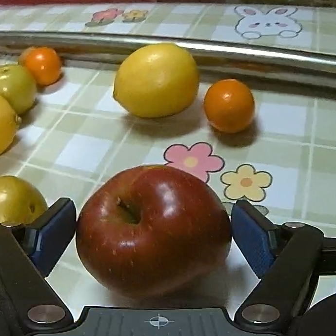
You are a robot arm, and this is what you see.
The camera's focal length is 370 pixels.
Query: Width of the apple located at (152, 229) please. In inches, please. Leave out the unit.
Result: 2
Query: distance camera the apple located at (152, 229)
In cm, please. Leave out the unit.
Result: 12
